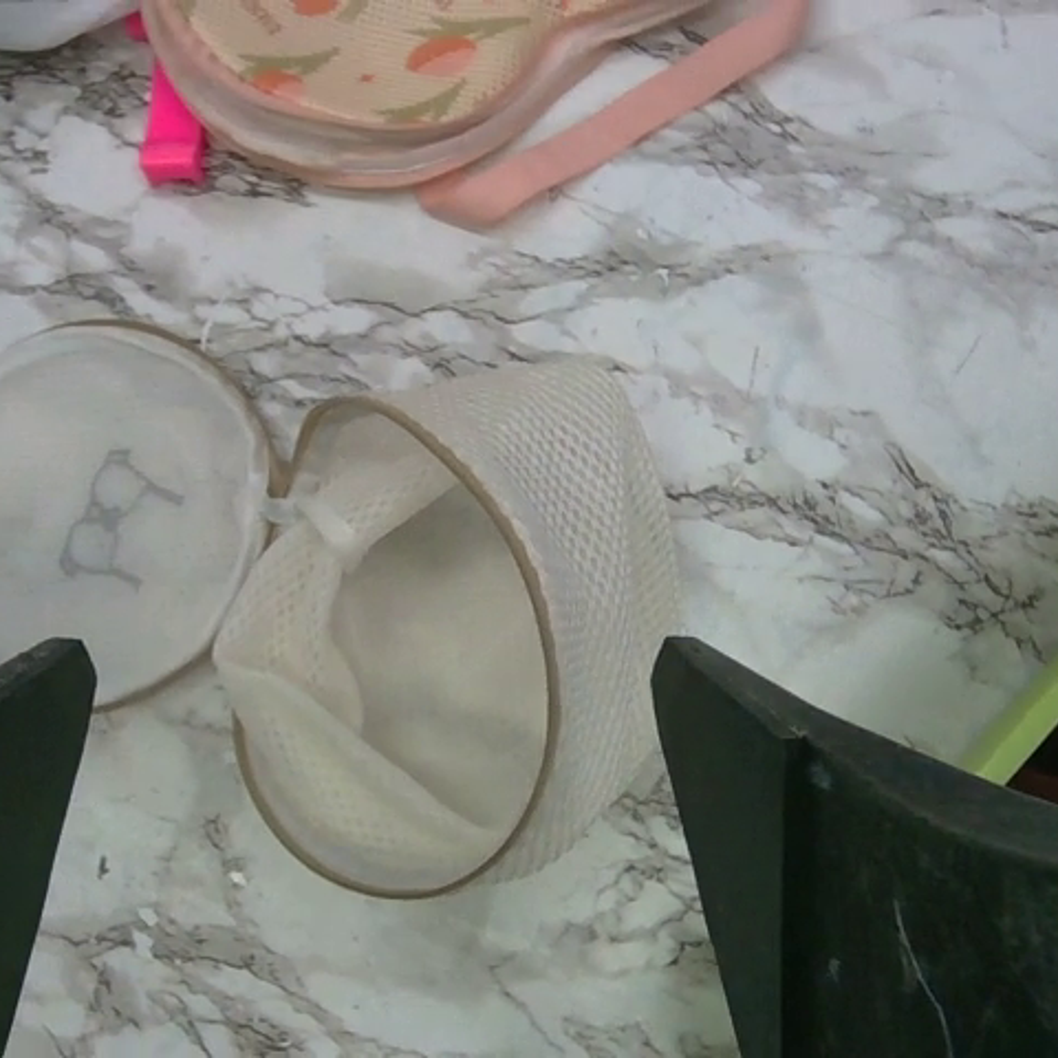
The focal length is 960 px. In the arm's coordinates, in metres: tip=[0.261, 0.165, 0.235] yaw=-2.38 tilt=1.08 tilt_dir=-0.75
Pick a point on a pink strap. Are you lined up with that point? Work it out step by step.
Pink strap: at (477, 197)
Spot straight below the gripper: (448, 696)
Offset right in the picture ≈ 0.015 m
Offset up in the picture ≈ 0.198 m
Picture right, in the arm's axes = (cos(yaw), sin(yaw)) = (cos(-2.38), sin(-2.38)) = (-0.724, -0.690)
Picture up, in the arm's axes = (-sin(yaw), cos(yaw)) = (0.690, -0.724)
Move = offset right × picture right + offset up × picture up = 0.015 × (-0.724, -0.690) + 0.198 × (0.690, -0.724) = (0.126, -0.154) m
Target = tip + move = (0.261, 0.165) + (0.126, -0.154) = (0.387, 0.011) m
Distance to move = √(0.126² + (-0.154)²) = 0.199 m
Lined up (within 0.02 m)? 0.199 ≥ 0.02, so no
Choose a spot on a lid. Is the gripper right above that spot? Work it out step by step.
Lid: at (89, 490)
Spot straight below the gripper: (448, 696)
Offset right in the picture ≈ -0.148 m
Offset up in the picture ≈ 0.085 m
Picture right, in the arm's axes = (cos(yaw), sin(yaw)) = (cos(-2.38), sin(-2.38)) = (-0.724, -0.690)
Picture up, in the arm's axes = (-sin(yaw), cos(yaw)) = (0.690, -0.724)
Move = offset right × picture right + offset up × picture up = -0.148 × (-0.724, -0.690) + 0.085 × (0.690, -0.724) = (0.166, 0.041) m
Target = tip + move = (0.261, 0.165) + (0.166, 0.041) = (0.427, 0.206) m
Distance to move = √(0.166² + 0.041²) = 0.171 m
Lined up (within 0.02 m)? 0.171 ≥ 0.02, so no
